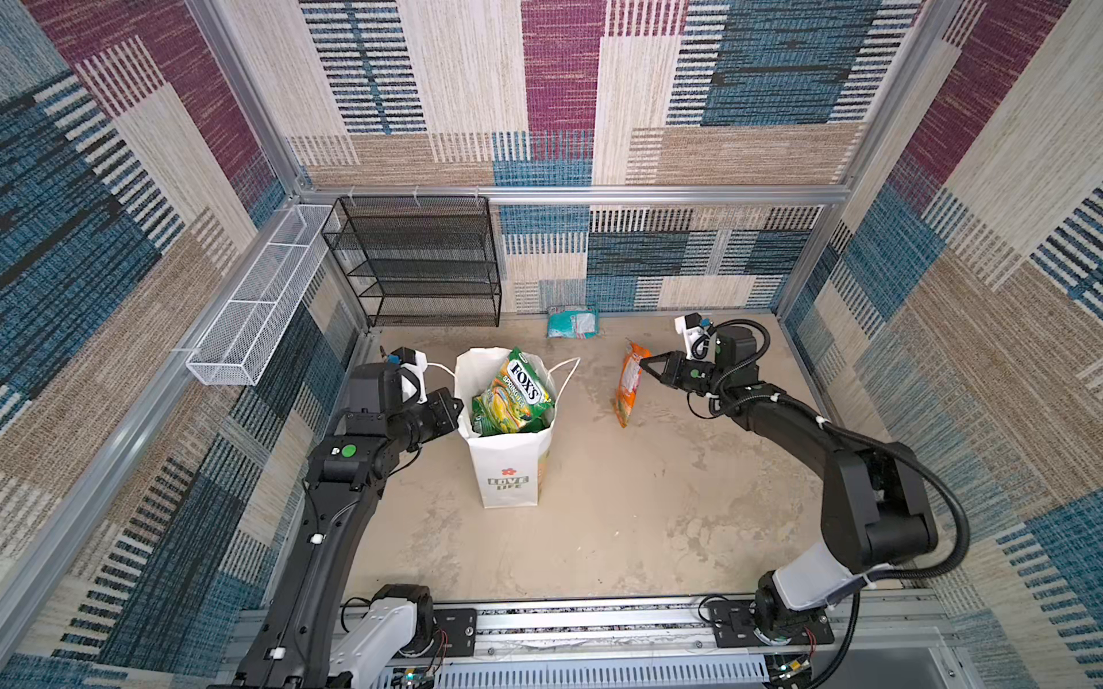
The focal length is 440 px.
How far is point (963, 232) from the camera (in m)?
0.71
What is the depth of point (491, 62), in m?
0.78
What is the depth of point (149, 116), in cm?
61.2
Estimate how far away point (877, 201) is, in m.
0.91
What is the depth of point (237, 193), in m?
0.79
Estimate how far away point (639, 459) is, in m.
0.97
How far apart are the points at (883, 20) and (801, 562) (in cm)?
91.4
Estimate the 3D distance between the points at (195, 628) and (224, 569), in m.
0.09
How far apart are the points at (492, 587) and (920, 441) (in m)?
0.83
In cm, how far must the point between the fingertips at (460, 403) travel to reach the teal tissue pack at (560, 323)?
50.2
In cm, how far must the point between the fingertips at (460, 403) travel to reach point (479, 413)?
11.8
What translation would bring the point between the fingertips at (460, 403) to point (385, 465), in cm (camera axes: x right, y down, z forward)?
-3.4, 4.7, -24.3
